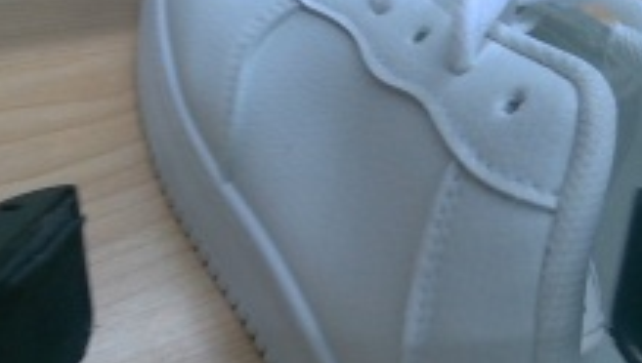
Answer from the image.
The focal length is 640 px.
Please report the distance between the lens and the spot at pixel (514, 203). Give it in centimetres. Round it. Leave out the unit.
10
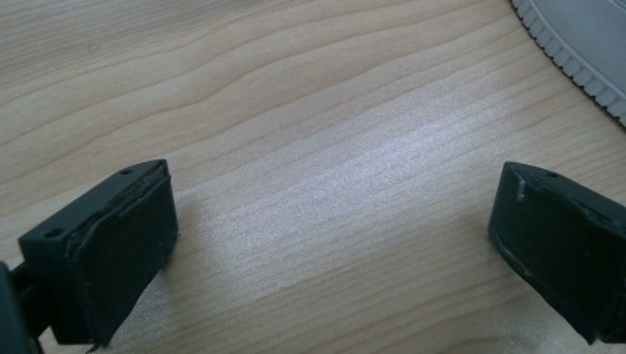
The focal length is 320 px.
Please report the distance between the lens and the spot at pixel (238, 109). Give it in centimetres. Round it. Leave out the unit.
11
